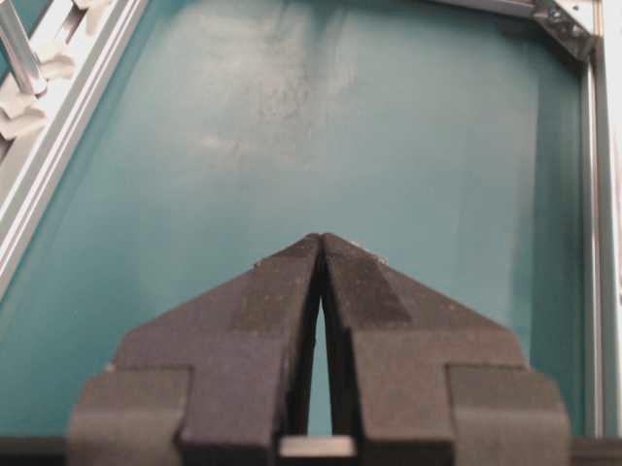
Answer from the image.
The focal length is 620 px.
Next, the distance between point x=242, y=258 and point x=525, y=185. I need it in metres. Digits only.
0.139

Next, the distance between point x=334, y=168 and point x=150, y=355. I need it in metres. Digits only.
0.221

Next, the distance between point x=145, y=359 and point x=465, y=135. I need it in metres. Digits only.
0.259

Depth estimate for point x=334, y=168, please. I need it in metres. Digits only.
0.293

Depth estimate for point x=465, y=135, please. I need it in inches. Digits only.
12.1

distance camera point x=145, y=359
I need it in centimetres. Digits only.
7.8

